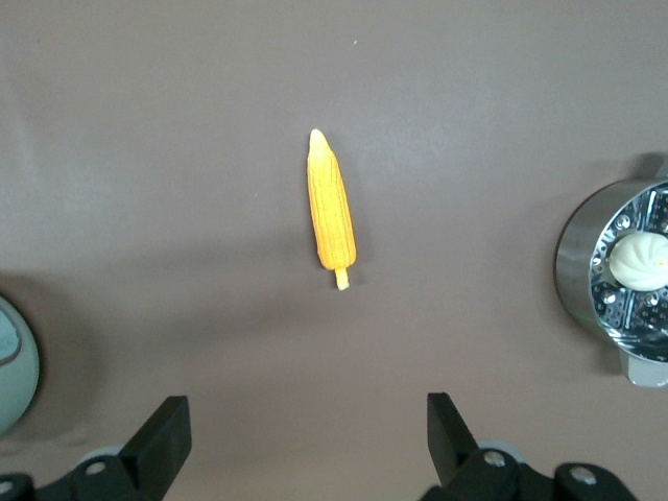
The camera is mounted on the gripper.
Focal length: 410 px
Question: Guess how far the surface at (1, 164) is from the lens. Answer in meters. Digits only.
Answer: 0.540

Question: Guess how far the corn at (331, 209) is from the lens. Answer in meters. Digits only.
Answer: 0.518

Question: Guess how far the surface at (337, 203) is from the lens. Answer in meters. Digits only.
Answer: 0.519

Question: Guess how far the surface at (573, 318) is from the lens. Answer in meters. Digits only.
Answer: 0.581

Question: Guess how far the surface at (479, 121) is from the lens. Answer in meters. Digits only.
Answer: 0.533

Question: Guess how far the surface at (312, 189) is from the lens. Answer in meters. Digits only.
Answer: 0.521

